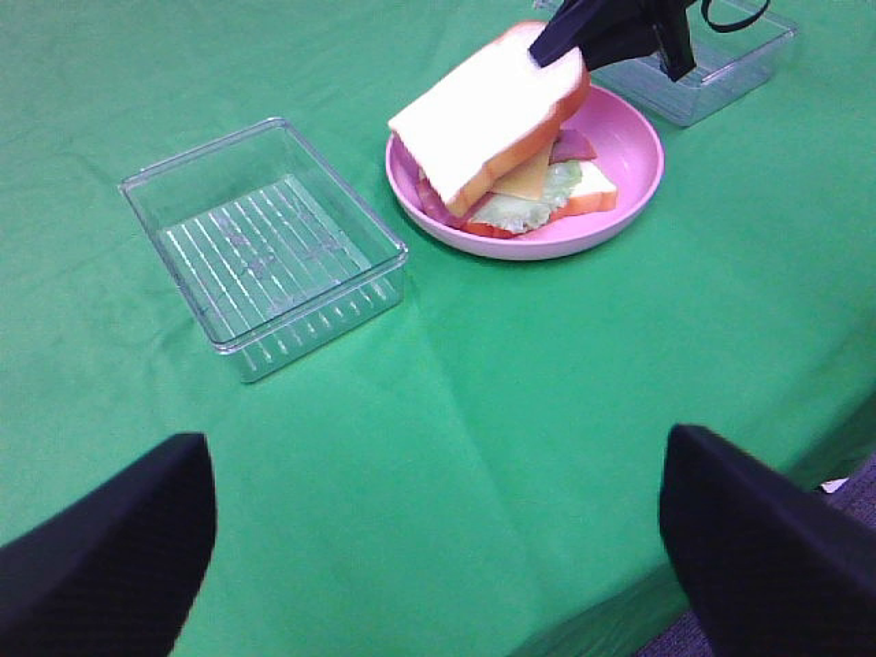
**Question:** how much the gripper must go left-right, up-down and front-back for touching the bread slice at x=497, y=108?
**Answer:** Right: 48 millimetres, up: 30 millimetres, forward: 374 millimetres

